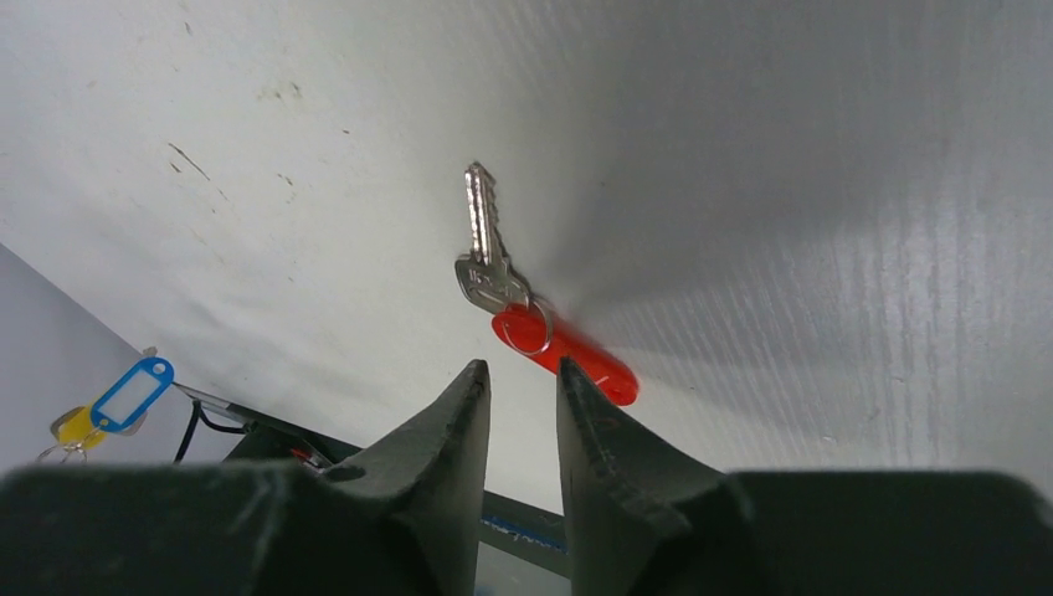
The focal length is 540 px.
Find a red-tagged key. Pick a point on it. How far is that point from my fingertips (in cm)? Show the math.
Where the fingertips would meet: pixel (522, 366), depth ≈ 14.9 cm
Red-tagged key: pixel (517, 323), depth ≈ 15.1 cm
Forward = object depth - fingertip depth = 15.1 - 14.9 = 0.2 cm
Right of the fingertips ≈ -0.2 cm
Down from the fingertips ≈ -1.2 cm
Total distance = sqrt(forward^2 + right^2 + down^2) = sqrt(0.2^2 + (-0.2)^2 + (-1.2)^2) = 1.2 cm
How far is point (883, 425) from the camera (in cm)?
11.9
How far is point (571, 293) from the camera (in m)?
0.140
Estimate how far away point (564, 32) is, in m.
0.089
